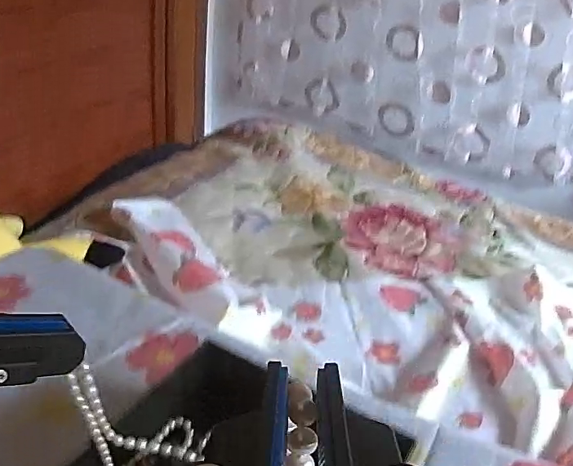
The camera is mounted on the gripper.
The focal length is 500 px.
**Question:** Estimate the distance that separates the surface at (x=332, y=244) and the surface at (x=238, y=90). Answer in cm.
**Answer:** approx. 147.2 cm

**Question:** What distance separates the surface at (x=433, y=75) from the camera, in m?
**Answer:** approx. 1.820 m

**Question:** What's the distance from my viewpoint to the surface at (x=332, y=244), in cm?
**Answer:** approx. 96.5 cm

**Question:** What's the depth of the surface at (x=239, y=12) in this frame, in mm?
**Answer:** approx. 2062 mm

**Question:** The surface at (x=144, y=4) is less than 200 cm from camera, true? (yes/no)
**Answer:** yes

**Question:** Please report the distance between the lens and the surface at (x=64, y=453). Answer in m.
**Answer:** approx. 0.256 m

